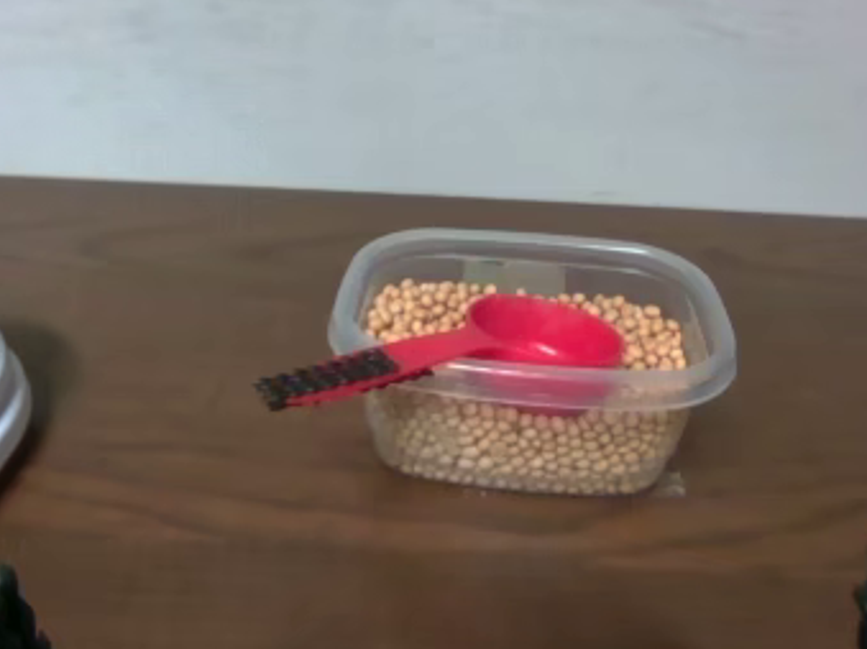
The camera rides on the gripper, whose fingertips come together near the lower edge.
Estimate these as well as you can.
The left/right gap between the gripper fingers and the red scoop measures 0.040 meters to the right.
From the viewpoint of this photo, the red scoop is 0.340 meters away.
